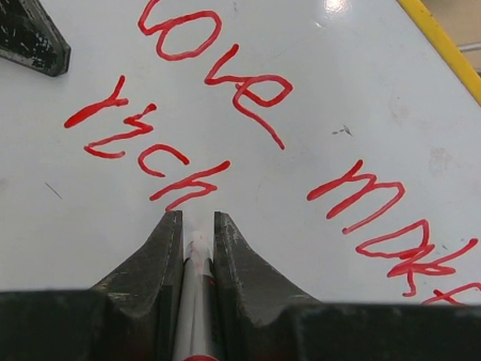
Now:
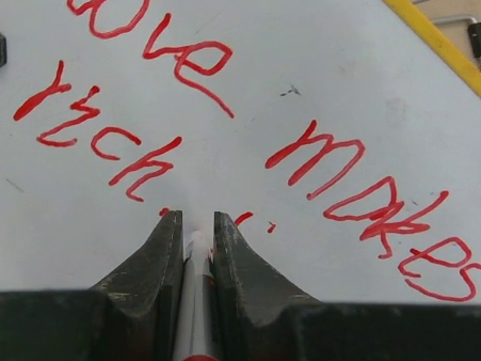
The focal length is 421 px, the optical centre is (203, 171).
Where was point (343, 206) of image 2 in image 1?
[376, 243]
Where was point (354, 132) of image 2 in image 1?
[397, 175]
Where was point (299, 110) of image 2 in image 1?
[347, 149]
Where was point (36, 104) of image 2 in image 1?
[90, 114]
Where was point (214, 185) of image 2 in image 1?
[255, 211]
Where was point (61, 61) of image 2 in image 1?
[122, 76]
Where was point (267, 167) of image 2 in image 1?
[308, 199]
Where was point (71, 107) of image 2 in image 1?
[125, 121]
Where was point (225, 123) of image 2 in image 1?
[275, 153]
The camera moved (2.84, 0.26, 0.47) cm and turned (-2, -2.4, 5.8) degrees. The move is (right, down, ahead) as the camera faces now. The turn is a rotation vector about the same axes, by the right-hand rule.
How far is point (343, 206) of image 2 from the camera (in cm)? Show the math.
Match in image 1: (376, 243)
Lens distortion: small
Corrected for the turn = (376, 243) rotated by (2, 2.4, -5.8) degrees = (402, 210)
Shift in x = 402 - 343 = 59 px
Pixels from centre = 402 - 203 = 199 px
Depth = (focal length * move right - pixels from centre * move ahead) / shift = (421 * 2.84 - 199 * 0.47) / 59 = (1195.64 - 93.53) / 59 = 1102.11 / 59 = 18.7 cm
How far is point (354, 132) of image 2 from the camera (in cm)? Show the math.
Match in image 1: (397, 175)
Lens distortion: small
Corrected for the turn = (397, 175) rotated by (2, 2.4, -5.8) degrees = (418, 139)
Shift in x = 418 - 354 = 64 px
Pixels from centre = 418 - 203 = 215 px
Depth = (focal length * move right - pixels from centre * move ahead) / shift = (421 * 2.84 - 215 * 0.47) / 64 = (1195.64 - 101.05) / 64 = 1094.59 / 64 = 17.1 cm
